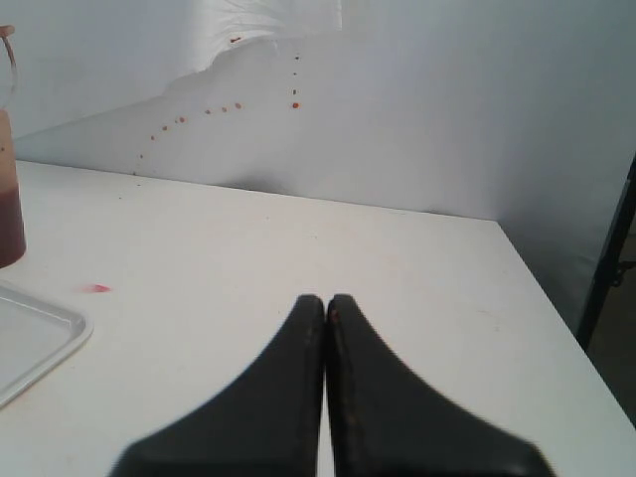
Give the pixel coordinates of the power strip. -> Not in this picture.
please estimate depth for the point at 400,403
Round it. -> About 7 cm.
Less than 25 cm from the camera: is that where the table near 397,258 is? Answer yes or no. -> No.
